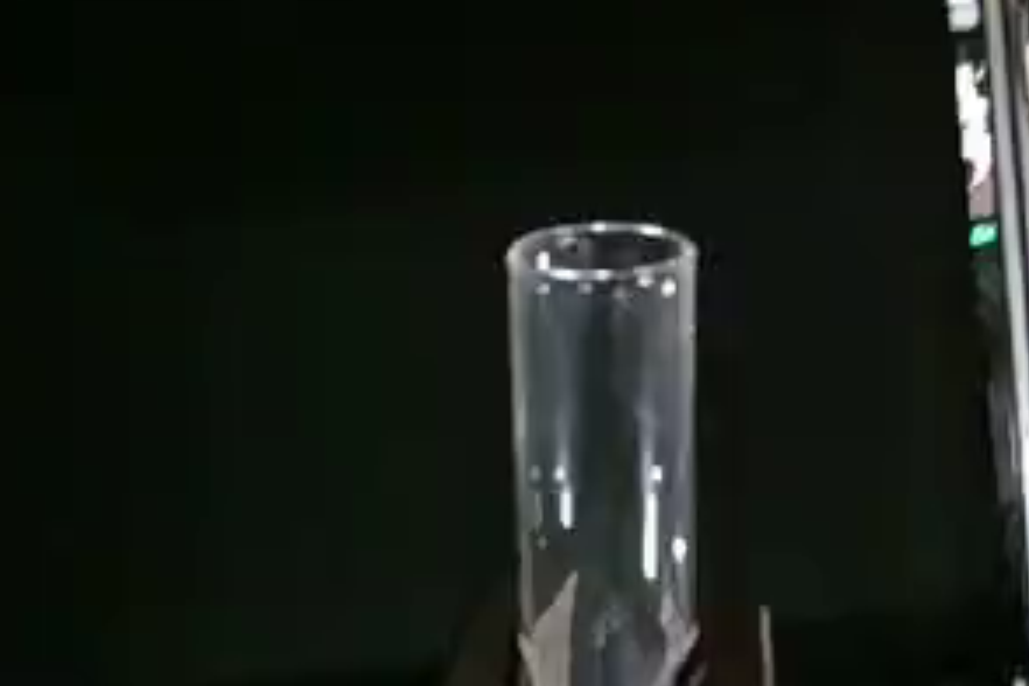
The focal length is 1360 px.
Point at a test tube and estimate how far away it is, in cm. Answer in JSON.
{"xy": [600, 292], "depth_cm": 13.0}
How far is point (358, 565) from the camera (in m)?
1.371
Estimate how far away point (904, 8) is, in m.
1.324
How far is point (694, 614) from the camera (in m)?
0.142
